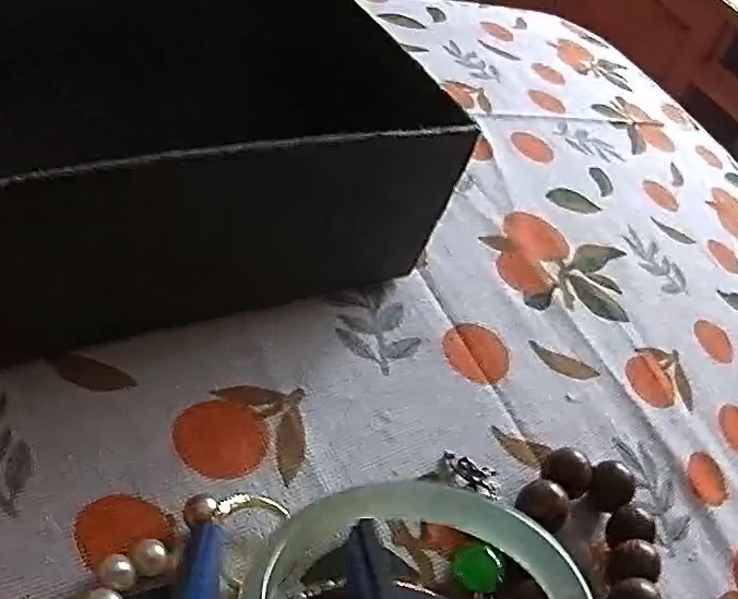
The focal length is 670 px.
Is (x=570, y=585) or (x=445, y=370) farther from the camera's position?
(x=445, y=370)

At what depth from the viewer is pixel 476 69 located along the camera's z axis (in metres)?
0.32

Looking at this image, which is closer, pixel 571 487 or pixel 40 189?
pixel 40 189

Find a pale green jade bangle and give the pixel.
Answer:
(424, 592)

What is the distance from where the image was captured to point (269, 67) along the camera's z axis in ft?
0.76

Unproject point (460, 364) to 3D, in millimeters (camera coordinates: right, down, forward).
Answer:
(26, 18, 187)

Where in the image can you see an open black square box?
[178,145]

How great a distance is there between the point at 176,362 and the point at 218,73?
125 mm

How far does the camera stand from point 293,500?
0.473ft

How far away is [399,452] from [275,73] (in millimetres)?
141

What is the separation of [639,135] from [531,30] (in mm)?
102

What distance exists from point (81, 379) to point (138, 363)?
0.047 ft

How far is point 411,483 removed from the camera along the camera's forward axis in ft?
0.44

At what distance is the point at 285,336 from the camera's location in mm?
174

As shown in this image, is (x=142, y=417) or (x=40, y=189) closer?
(x=40, y=189)

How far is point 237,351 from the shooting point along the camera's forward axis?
16.6 centimetres

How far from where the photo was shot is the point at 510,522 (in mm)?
130

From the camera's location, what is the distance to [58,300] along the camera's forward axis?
5.20 inches

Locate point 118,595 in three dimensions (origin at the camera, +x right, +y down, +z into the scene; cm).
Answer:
(-4.9, 5.8, 11.7)
